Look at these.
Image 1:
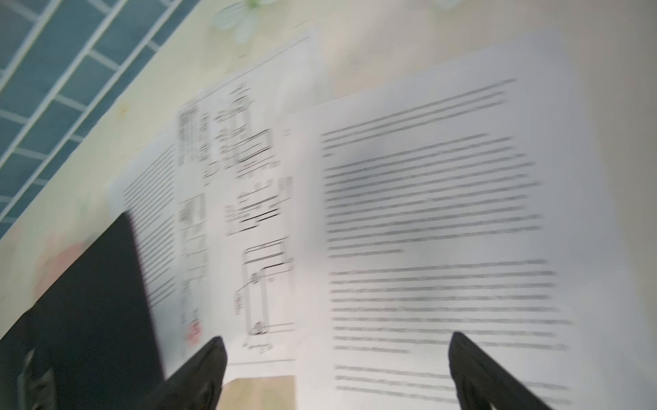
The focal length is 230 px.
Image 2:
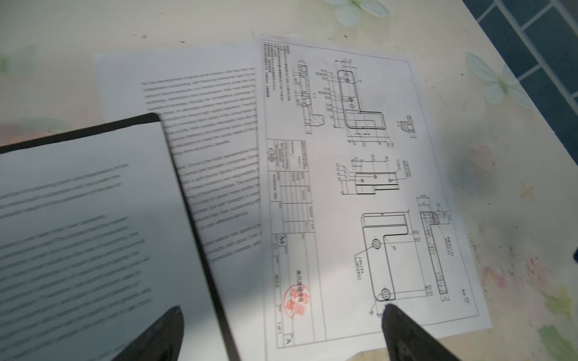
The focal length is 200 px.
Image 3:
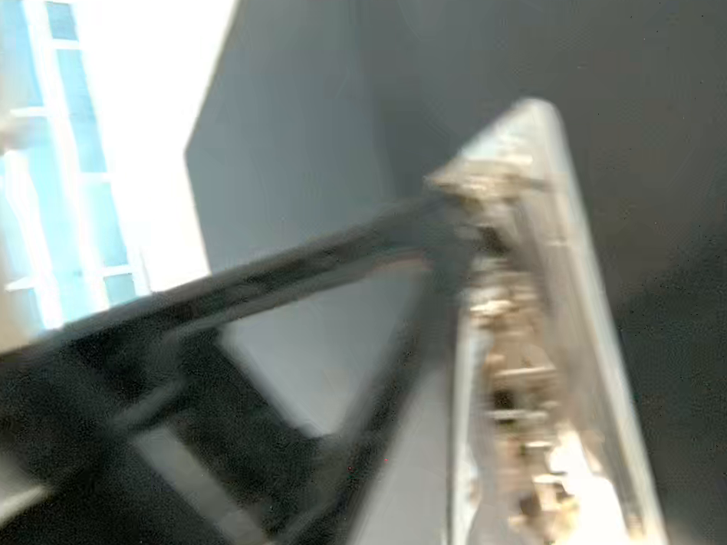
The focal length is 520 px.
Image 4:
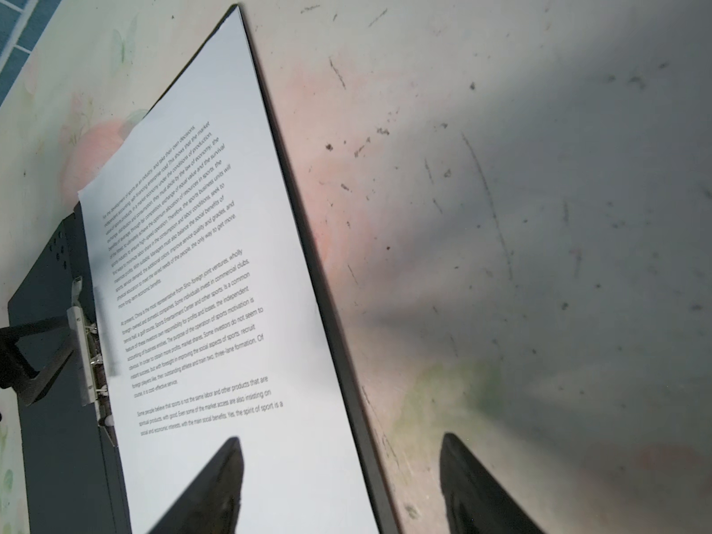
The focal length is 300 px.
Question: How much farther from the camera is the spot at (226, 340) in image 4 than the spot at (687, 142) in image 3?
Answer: 89 millimetres

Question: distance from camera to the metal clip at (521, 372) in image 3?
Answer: 113 millimetres

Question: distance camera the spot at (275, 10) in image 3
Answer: 202 millimetres

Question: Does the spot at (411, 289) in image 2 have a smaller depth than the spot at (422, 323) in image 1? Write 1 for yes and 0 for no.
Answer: 0

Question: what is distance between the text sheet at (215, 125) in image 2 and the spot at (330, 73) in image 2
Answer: 142 millimetres

